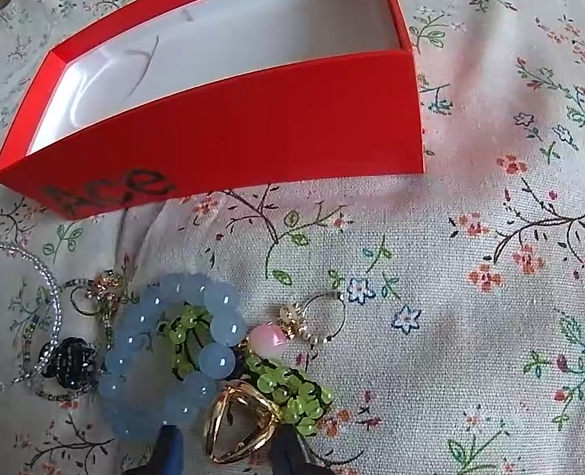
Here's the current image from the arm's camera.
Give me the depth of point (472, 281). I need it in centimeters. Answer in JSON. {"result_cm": 11.9}
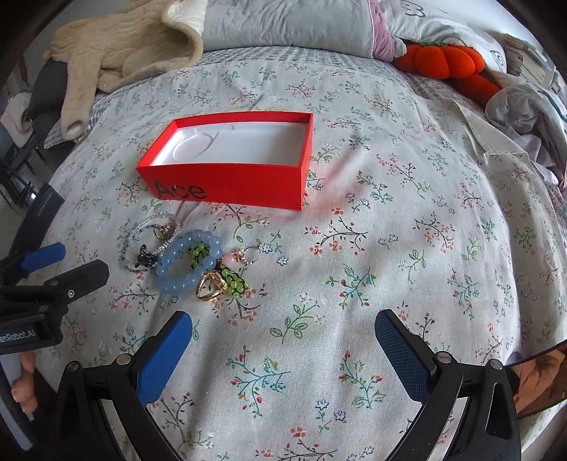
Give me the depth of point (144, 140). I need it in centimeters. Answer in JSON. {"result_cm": 28.7}
